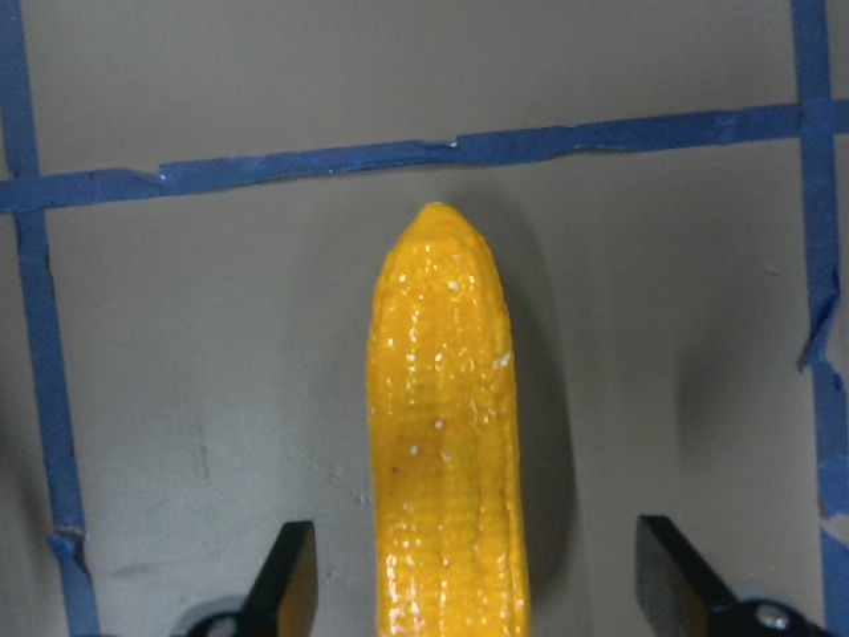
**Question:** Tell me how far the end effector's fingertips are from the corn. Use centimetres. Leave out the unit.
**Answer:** 4.7

